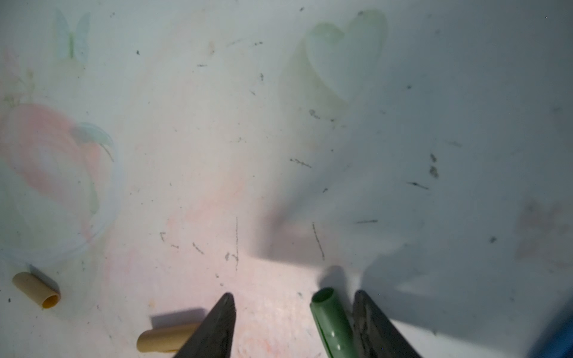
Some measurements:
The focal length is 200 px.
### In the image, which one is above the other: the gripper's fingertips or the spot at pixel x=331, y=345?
The gripper's fingertips.

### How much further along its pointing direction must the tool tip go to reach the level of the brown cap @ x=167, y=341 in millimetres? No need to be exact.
16 mm.

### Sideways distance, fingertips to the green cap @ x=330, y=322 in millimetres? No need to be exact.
Right: 20 mm.

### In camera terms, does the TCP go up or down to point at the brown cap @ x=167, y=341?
Down.

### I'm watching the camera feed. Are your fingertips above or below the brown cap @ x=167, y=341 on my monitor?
Above.

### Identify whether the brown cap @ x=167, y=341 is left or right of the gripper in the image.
Left.

